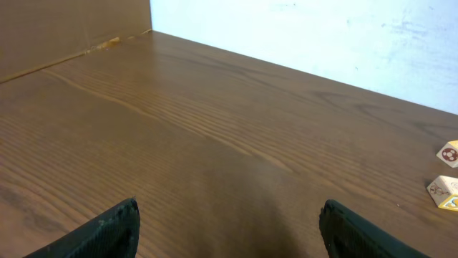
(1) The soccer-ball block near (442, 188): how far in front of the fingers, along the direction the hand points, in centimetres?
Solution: about 16.3 centimeters
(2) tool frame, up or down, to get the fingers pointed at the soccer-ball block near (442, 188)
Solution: down
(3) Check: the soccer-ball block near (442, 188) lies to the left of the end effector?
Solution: no
